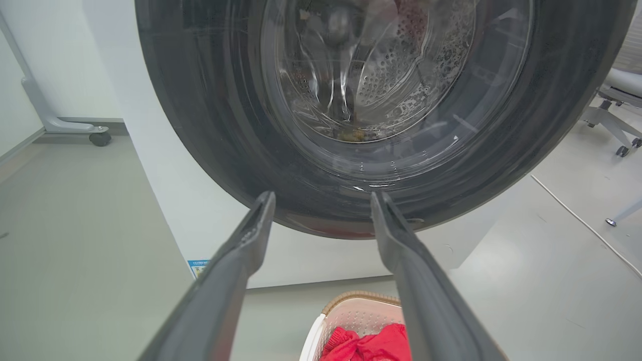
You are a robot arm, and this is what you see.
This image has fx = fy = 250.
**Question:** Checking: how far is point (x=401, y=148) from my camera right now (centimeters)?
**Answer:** 37.0 centimeters

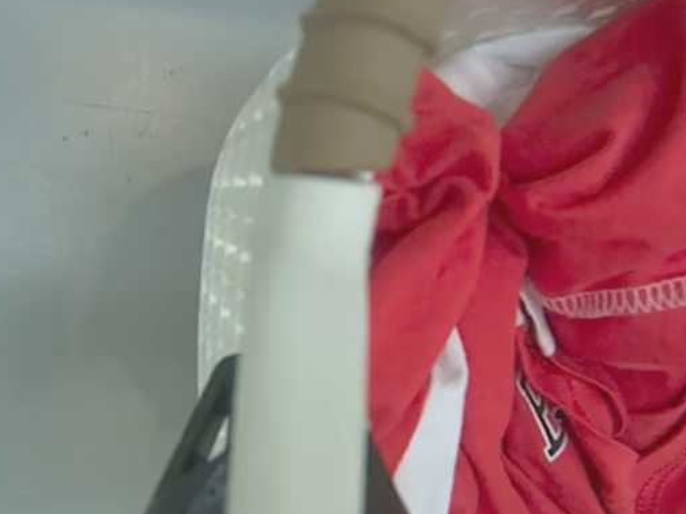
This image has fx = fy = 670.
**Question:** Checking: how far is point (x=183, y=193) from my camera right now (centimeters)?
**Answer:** 19.2 centimeters

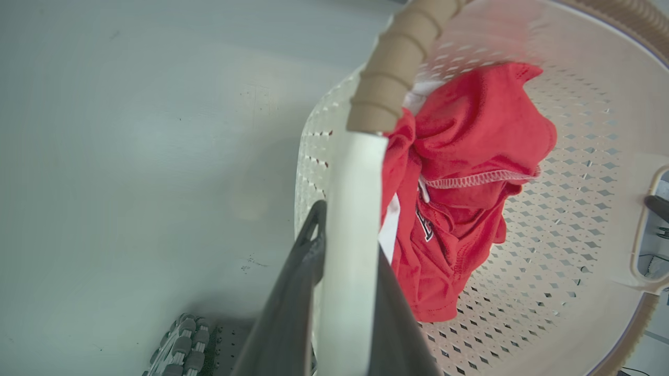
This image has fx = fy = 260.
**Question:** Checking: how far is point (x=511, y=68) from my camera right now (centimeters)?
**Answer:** 15.4 centimeters

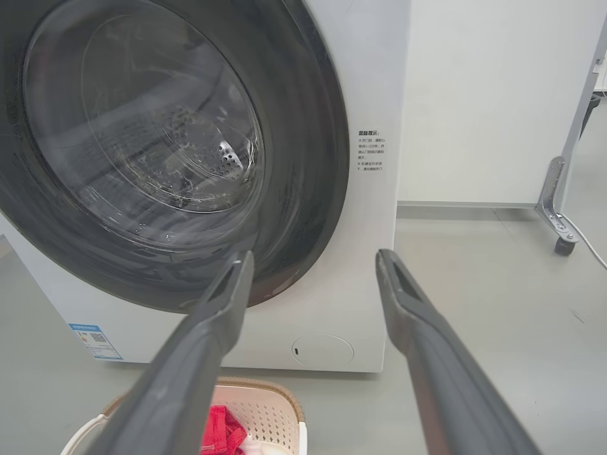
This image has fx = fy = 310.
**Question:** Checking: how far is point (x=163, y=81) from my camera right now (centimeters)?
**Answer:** 39.4 centimeters

